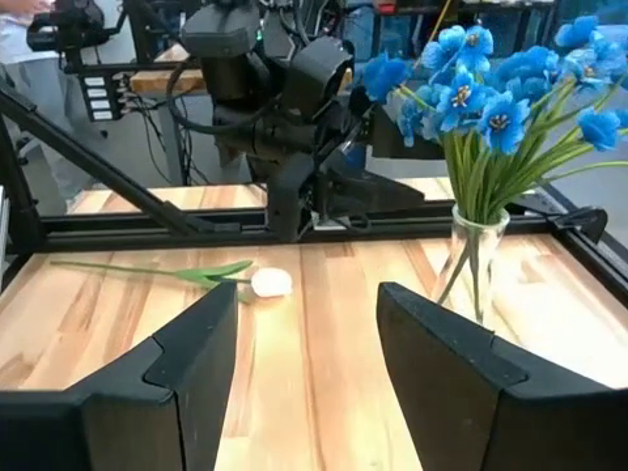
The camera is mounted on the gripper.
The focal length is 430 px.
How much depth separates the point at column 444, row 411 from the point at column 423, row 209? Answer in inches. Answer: 22.1
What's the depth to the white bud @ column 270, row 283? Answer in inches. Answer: 19.8
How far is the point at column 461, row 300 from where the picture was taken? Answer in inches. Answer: 17.2
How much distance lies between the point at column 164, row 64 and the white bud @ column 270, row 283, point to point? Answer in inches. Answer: 51.1
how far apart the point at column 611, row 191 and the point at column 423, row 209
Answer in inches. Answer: 97.6
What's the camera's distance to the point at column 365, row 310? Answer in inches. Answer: 19.0
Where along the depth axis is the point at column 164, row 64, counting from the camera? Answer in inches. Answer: 58.8
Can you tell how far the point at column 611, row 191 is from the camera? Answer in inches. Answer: 101.0
